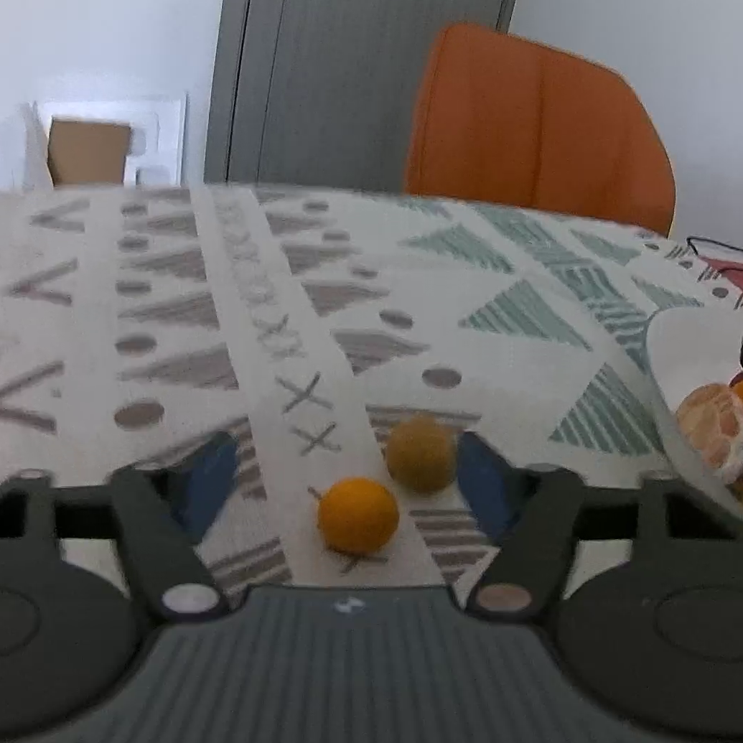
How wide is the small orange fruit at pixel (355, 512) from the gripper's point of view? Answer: Roughly 2.5 centimeters.
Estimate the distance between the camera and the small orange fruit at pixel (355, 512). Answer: Roughly 15.2 centimeters.
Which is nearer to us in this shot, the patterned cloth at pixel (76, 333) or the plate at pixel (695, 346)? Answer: The patterned cloth.
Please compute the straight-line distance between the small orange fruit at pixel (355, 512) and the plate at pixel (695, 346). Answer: Roughly 22.7 centimeters.
